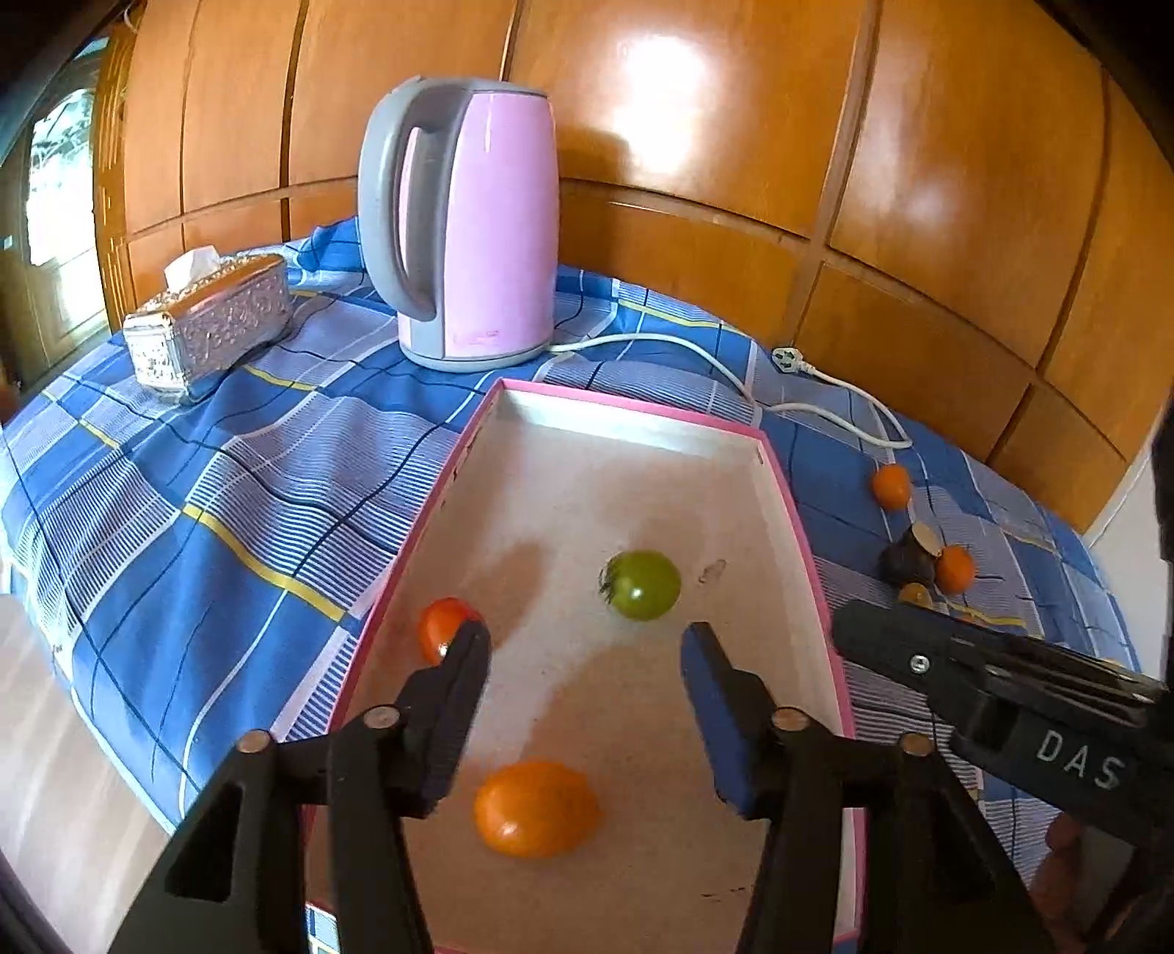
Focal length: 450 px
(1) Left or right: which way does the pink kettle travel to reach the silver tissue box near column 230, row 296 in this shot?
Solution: left
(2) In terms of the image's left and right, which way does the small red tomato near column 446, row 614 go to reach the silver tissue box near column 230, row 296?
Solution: left
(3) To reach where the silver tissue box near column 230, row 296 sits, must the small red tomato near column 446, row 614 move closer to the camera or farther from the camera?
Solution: farther
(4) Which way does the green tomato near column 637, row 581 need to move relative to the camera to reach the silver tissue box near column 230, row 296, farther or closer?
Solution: farther
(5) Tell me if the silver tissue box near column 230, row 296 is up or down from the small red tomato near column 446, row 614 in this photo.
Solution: up
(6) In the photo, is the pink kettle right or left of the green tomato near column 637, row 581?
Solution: left
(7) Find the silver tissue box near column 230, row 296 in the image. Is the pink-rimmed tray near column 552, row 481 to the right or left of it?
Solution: right
